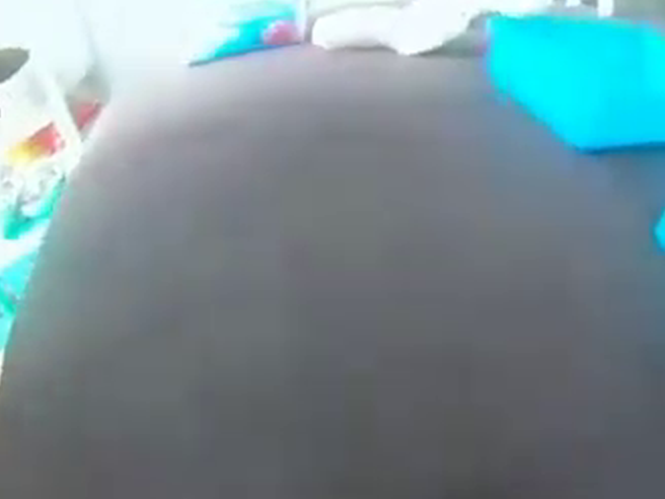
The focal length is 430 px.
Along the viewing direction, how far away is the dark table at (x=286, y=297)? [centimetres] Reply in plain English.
The camera is separated from the dark table at (x=286, y=297) by 17.8 centimetres.

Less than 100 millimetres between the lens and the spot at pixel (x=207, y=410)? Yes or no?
no

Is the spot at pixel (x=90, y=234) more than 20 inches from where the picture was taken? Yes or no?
no

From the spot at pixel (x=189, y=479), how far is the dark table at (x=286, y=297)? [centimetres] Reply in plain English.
distance from the spot at pixel (x=189, y=479) to the dark table at (x=286, y=297) is roughly 8.2 centimetres

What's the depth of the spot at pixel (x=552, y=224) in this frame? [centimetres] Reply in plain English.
In this image, the depth of the spot at pixel (x=552, y=224) is roughly 18.3 centimetres.

